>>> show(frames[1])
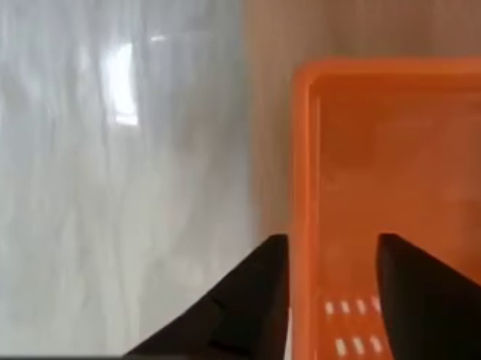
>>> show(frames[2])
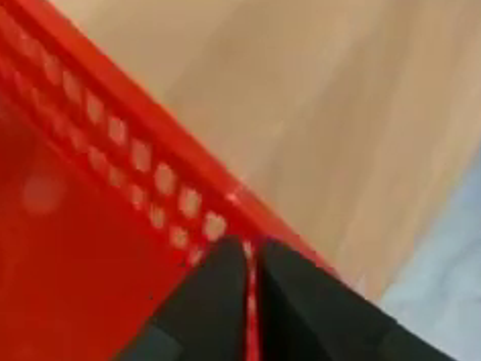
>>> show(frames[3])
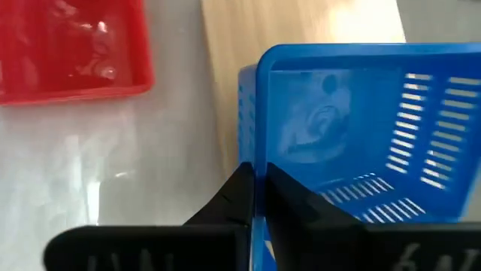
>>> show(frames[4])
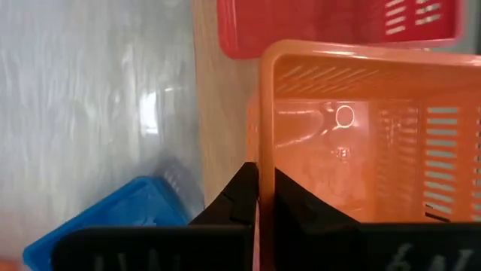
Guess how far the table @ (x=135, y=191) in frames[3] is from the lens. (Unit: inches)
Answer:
7
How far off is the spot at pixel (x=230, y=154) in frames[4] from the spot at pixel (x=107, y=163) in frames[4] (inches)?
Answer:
5
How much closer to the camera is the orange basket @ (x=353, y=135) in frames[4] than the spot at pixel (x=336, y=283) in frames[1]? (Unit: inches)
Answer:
2
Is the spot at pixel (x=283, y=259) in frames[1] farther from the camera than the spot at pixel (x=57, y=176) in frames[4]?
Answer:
No.
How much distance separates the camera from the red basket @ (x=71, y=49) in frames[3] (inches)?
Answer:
7
